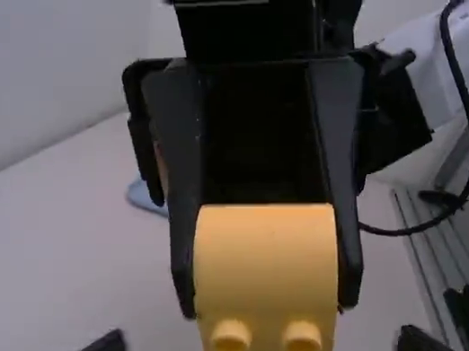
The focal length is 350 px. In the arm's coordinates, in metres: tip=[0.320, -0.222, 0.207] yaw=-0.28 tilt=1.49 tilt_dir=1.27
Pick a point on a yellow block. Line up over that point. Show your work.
Yellow block: at (266, 260)
Where the gripper would land: (263, 346)
Error right in the picture: about -0.007 m
Error up in the picture: about -0.006 m (measured parallel to the ground, though from here the point appears above the landing spot)
Picture right, in the arm's axes = (cos(yaw), sin(yaw)) = (cos(-0.28), sin(-0.28)) = (0.961, -0.276)
Picture up, in the arm's axes = (-sin(yaw), cos(yaw)) = (0.276, 0.961)
Move = error right * picture right + error up * picture up = -0.007 * (0.961, -0.276) + (-0.006) * (0.276, 0.961) = (-0.008, -0.004) m
Target = tip + move = (0.320, -0.222) + (-0.008, -0.004) = (0.312, -0.226) m
Distance to move = sqrt((-0.008)^2 + (-0.004)^2) = 0.009 m
Already lined up (within 0.02 m)? 0.009 < 0.02, so yes
